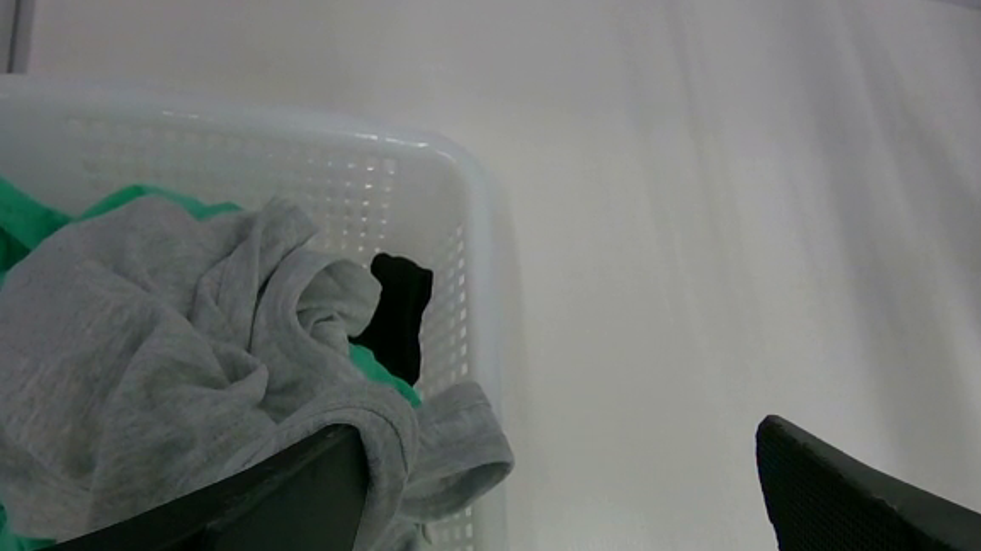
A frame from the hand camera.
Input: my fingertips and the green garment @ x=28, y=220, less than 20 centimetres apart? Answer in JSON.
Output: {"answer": false}
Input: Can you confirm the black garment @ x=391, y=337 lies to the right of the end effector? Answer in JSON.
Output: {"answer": false}
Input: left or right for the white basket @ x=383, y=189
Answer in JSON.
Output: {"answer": "left"}
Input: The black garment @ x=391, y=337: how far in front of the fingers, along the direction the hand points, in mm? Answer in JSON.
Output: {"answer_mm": 169}
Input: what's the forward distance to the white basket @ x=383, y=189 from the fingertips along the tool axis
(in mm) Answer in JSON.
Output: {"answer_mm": 240}
